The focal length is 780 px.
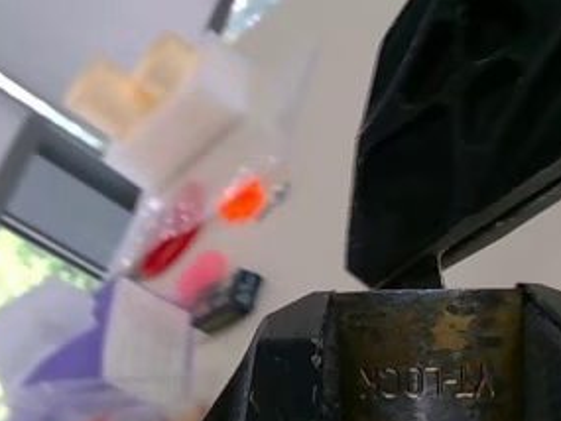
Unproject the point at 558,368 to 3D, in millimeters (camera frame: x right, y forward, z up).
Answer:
(28, 76, -16)

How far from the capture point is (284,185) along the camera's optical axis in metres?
0.506

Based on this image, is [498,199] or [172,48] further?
[172,48]

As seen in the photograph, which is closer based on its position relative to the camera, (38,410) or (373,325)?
(373,325)

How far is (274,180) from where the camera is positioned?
0.524m

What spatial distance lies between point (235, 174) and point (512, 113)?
0.499 meters

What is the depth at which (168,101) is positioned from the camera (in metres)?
0.645

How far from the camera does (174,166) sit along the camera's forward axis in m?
0.674

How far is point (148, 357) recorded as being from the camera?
42.6cm

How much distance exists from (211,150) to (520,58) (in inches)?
22.63

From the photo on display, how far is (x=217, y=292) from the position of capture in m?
0.451

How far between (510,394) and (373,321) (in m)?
0.019

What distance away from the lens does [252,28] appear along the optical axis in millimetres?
765

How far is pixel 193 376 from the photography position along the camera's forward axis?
434mm

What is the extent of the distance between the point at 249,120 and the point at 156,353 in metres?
0.252

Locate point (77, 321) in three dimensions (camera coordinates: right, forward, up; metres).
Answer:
(-0.111, 0.436, -0.062)

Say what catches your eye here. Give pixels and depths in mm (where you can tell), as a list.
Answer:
- key [443, 272]
- brass padlock [434, 408]: 93 mm

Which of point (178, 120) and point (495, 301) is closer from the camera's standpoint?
point (495, 301)
